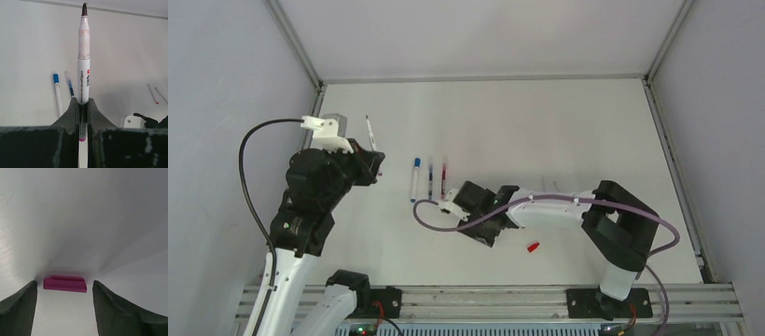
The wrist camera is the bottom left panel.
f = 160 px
In the real world, how wide is the magenta cap at 65,284?
1.5 cm
Estimate depth: the magenta cap at 65,284.
(a) 25.2 cm
(b) 14.7 cm
b
Work out how long the magenta cap at 65,284 is.
(a) 4.0 cm
(b) 9.6 cm
(c) 6.2 cm
a
